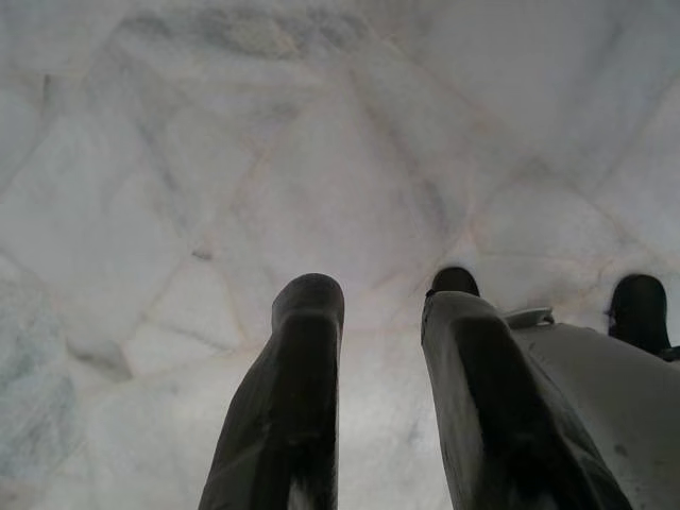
**Please tell me the depth of pixel (362, 20) as seen from the camera. (Unit: centimetres) A rough figure will do.**
approx. 65 cm

**Please determine how far apart pixel (221, 199) and pixel (102, 315) are. (Unit: centimetres) A rough figure will do.**
approx. 28 cm

**What's the distance to pixel (401, 130) from the camera position, in centimetres? A rough figure will do.**
approx. 65 cm

**What is the distance between the camera and pixel (359, 288), in centimetres? A rough figure will do.**
approx. 66 cm

